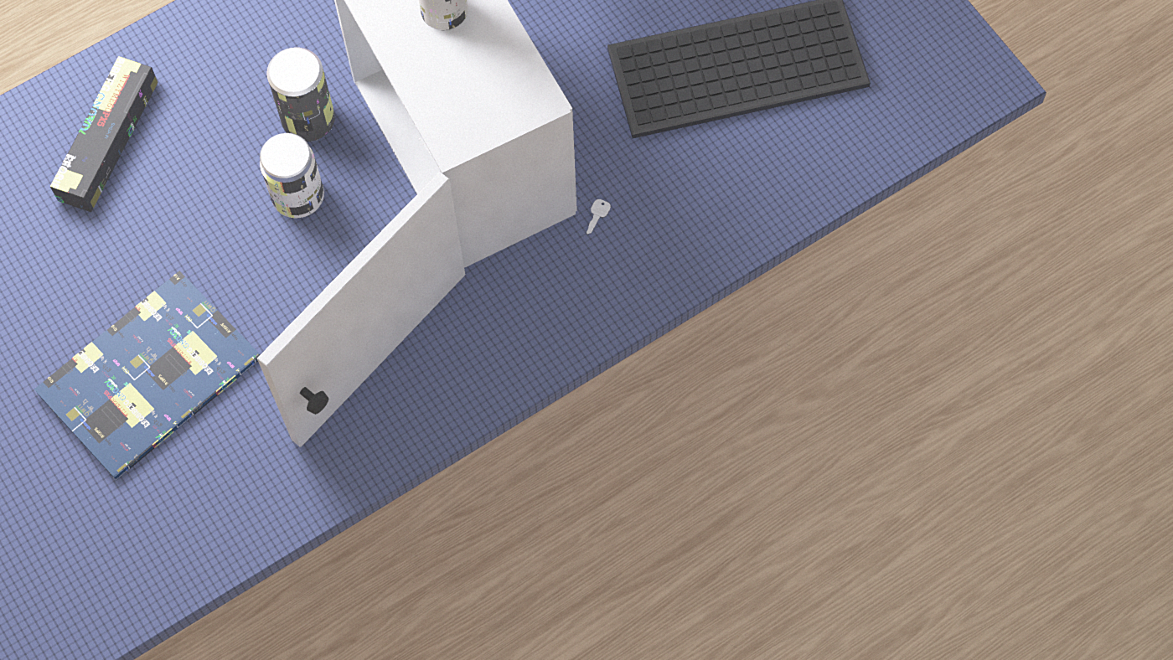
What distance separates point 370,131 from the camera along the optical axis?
2576mm

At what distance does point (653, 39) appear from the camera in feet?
8.532

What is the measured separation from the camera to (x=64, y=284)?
8.207ft

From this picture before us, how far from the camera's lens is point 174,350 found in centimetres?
245.3

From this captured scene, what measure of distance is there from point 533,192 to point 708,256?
23.4cm

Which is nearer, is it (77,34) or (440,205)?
(440,205)

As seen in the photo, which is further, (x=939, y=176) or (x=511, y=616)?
(x=939, y=176)

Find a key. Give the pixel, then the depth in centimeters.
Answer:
[598, 213], 252.4 centimeters

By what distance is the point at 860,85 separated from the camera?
2.578m

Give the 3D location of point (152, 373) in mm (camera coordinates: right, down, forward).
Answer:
(-505, 50, 2443)

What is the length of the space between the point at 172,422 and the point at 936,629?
1.192 metres

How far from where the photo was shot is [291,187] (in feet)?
8.040

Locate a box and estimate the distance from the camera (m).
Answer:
(104, 134), 2.535 m

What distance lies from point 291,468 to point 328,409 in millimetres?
79

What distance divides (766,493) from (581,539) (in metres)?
0.282

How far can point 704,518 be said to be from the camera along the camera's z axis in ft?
10.122

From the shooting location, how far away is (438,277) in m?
2.428

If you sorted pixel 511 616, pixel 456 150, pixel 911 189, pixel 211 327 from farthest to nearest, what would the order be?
pixel 911 189
pixel 511 616
pixel 211 327
pixel 456 150

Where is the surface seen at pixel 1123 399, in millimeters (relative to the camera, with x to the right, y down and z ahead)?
(806, 105, 3147)
